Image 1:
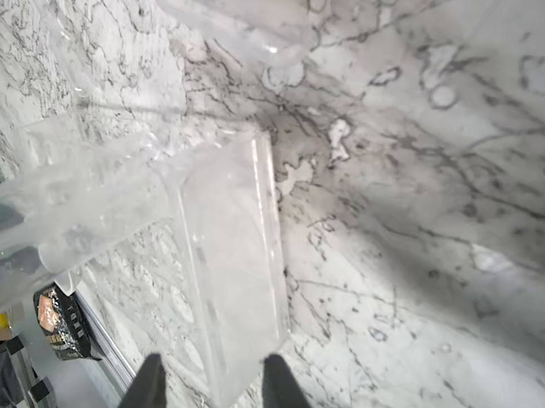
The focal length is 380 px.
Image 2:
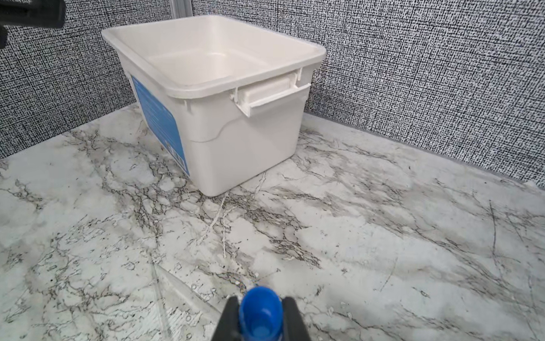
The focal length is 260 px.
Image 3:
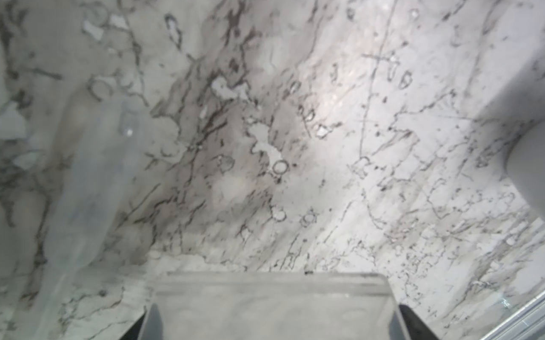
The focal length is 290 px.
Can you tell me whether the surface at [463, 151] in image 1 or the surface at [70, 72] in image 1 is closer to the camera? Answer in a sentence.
The surface at [463, 151] in image 1 and the surface at [70, 72] in image 1 differ in depth, and the closer of them is the surface at [463, 151] in image 1.
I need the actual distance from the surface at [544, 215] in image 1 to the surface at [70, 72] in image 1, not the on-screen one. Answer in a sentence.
The Euclidean distance from the surface at [544, 215] in image 1 to the surface at [70, 72] in image 1 measures 196mm.
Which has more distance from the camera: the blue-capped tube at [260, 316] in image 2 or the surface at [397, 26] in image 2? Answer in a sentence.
Of the surface at [397, 26] in image 2 and the blue-capped tube at [260, 316] in image 2, the one with the larger depth is the surface at [397, 26] in image 2.
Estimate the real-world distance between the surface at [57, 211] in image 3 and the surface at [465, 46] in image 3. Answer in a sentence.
The surface at [465, 46] in image 3 lies at a distance from the surface at [57, 211] in image 3 of about 136mm.
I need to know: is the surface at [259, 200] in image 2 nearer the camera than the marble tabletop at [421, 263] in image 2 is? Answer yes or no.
No.
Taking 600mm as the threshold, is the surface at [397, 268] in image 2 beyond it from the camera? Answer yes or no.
No.
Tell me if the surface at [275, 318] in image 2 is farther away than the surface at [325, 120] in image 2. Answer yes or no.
No.
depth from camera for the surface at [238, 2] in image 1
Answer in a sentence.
Relative to the camera, the surface at [238, 2] in image 1 sits at a depth of 101mm.
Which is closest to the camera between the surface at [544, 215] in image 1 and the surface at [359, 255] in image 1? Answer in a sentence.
Comparing how far the surface at [544, 215] in image 1 and the surface at [359, 255] in image 1 are from the camera, the nearer is the surface at [544, 215] in image 1.
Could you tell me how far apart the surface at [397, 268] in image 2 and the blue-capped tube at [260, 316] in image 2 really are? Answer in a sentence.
Taking depth into account, the surface at [397, 268] in image 2 and the blue-capped tube at [260, 316] in image 2 are 274mm apart.
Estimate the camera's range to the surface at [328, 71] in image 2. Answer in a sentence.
The distance between the lens and the surface at [328, 71] in image 2 is 573mm.
